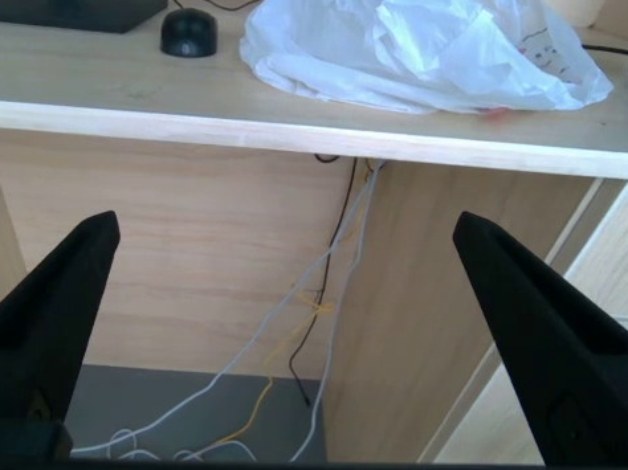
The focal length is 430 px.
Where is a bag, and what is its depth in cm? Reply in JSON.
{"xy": [412, 54], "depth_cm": 24.8}
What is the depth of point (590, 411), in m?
0.077
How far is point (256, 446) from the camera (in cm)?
103.4
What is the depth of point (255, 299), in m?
0.997
